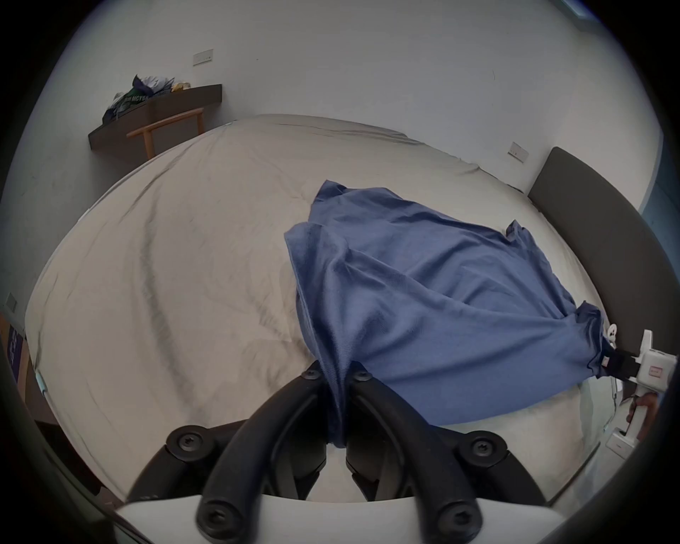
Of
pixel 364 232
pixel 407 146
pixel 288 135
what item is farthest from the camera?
pixel 407 146

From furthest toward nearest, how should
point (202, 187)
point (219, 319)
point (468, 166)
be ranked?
point (468, 166)
point (202, 187)
point (219, 319)

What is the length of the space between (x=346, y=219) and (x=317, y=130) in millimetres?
671

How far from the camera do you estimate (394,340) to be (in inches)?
7.01

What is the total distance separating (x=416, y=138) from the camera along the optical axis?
0.994 metres

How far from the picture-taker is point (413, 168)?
1.857 ft

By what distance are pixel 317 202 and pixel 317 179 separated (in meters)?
0.102

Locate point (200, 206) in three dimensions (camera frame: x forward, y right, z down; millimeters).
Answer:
(278, -236, -113)

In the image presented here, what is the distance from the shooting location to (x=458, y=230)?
333mm

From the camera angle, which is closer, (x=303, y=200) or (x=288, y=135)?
(x=303, y=200)

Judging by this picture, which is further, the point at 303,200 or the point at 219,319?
the point at 303,200

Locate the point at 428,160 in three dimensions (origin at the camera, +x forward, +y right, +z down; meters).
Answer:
(0.697, 0.363, -0.461)

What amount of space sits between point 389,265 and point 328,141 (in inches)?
23.75

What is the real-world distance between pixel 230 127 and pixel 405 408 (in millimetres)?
1081

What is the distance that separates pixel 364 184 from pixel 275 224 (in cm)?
23.2

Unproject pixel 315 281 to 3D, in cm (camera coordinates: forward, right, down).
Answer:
(17.3, -2.1, 0.7)

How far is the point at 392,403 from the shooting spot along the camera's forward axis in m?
0.066

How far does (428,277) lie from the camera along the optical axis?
0.242 metres

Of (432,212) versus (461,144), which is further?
(461,144)

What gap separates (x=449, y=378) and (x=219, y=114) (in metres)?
1.710

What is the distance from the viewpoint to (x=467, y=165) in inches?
35.77

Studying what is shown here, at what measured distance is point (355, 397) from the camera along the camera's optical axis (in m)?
0.075

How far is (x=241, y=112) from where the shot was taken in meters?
0.941
